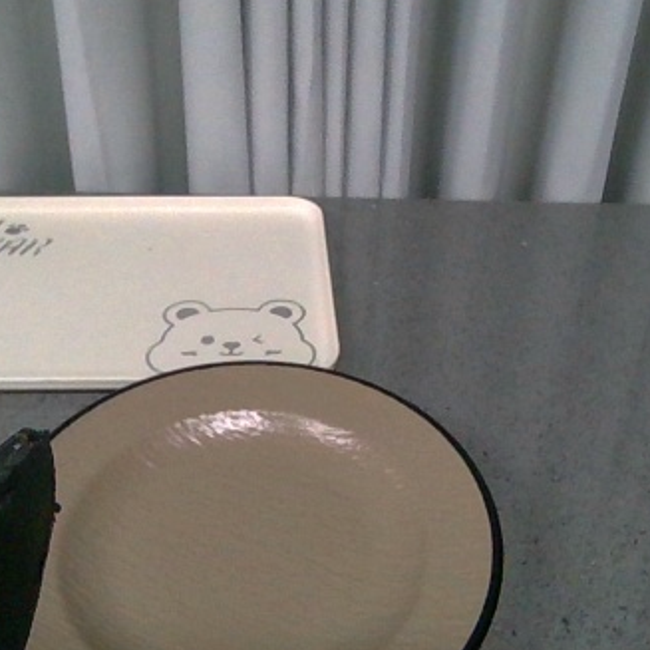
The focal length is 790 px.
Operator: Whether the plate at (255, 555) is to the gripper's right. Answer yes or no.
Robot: No
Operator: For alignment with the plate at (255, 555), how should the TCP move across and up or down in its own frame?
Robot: Move the gripper 1.0 in left and 9.0 in down.
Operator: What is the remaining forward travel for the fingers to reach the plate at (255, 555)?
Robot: 7.1 in along the approach axis.
